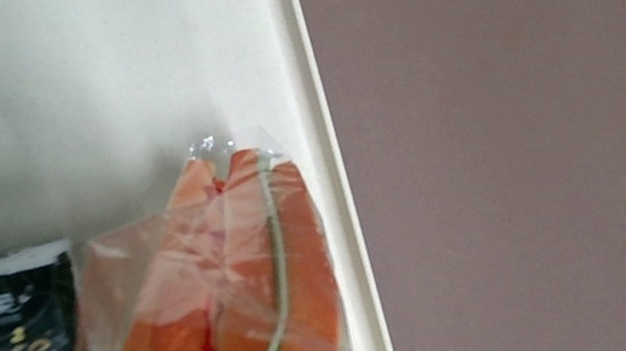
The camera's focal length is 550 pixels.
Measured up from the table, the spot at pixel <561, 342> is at 0.0 centimeters.
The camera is 23.8 centimeters above the table.
